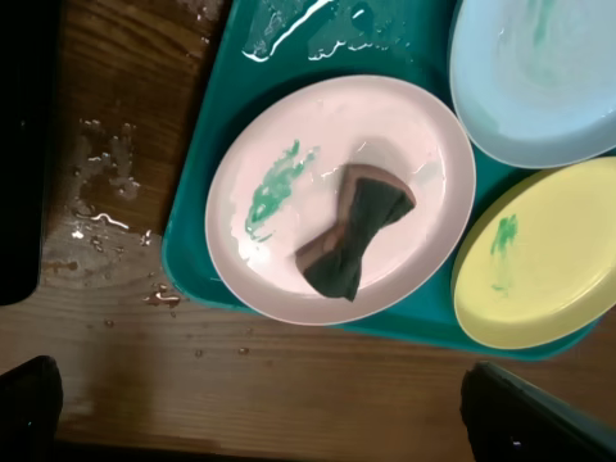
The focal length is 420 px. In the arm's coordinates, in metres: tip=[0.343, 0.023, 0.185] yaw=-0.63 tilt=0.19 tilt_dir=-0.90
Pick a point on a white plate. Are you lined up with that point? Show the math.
White plate: at (366, 119)
Going straight down, the gripper lands at: (208, 141)
Error right in the picture ≈ 0.101 m
Error up in the picture ≈ 0.011 m
Picture right, in the arm's axes = (cos(yaw), sin(yaw)) = (cos(-0.63), sin(-0.63)) = (0.808, -0.589)
Picture up, in the arm's axes = (-sin(yaw), cos(yaw)) = (0.589, 0.808)
Move = error right × picture right + error up × picture up = 0.101 × (0.808, -0.589) + 0.011 × (0.589, 0.808) = (0.088, -0.051) m
New position = tip + move = (0.343, 0.023) + (0.088, -0.051) = (0.431, -0.028) m
Distance to move = √(0.088² + (-0.051)²) = 0.102 m
Lined up (within 0.02 m)? 0.102 ≥ 0.02, so no
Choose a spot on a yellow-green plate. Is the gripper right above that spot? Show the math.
Yellow-green plate: at (562, 245)
Going straight down, the gripper lands at: (208, 141)
Error right in the picture ≈ 0.298 m
Error up in the picture ≈ -0.103 m
Picture right, in the arm's axes = (cos(yaw), sin(yaw)) = (cos(-0.63), sin(-0.63)) = (0.808, -0.589)
Picture up, in the arm's axes = (-sin(yaw), cos(yaw)) = (0.589, 0.808)
Move = error right × picture right + error up × picture up = 0.298 × (0.808, -0.589) + (-0.103) × (0.589, 0.808) = (0.180, -0.259) m
New position = tip + move = (0.343, 0.023) + (0.180, -0.259) = (0.523, -0.236) m
Distance to move = √(0.180² + (-0.259)²) = 0.315 m
Lined up (within 0.02 m)? 0.315 ≥ 0.02, so no
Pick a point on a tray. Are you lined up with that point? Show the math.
Tray: at (326, 44)
Going straight down, the gripper lands at: (208, 141)
Error right in the picture ≈ 0.072 m
Error up in the picture ≈ 0.055 m
Picture right, in the arm's axes = (cos(yaw), sin(yaw)) = (cos(-0.63), sin(-0.63)) = (0.808, -0.589)
Picture up, in the arm's axes = (-sin(yaw), cos(yaw)) = (0.589, 0.808)
Move = error right × picture right + error up × picture up = 0.072 × (0.808, -0.589) + 0.055 × (0.589, 0.808) = (0.091, 0.002) m
New position = tip + move = (0.343, 0.023) + (0.091, 0.002) = (0.434, 0.025) m
Distance to move = √(0.091² + 0.002²) = 0.091 m
Lined up (within 0.02 m)? 0.091 ≥ 0.02, so no
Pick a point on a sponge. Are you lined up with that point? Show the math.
Sponge: at (377, 200)
Going straight down, the gripper lands at: (208, 141)
Error right in the picture ≈ 0.106 m
Error up in the picture ≈ -0.037 m
Picture right, in the arm's axes = (cos(yaw), sin(yaw)) = (cos(-0.63), sin(-0.63)) = (0.808, -0.589)
Picture up, in the arm's axes = (-sin(yaw), cos(yaw)) = (0.589, 0.808)
Move = error right × picture right + error up × picture up = 0.106 × (0.808, -0.589) + (-0.037) × (0.589, 0.808) = (0.064, -0.092) m
New position = tip + move = (0.343, 0.023) + (0.064, -0.092) = (0.407, -0.069) m
Distance to move = √(0.064² + (-0.092)²) = 0.112 m
Lined up (within 0.02 m)? 0.112 ≥ 0.02, so no
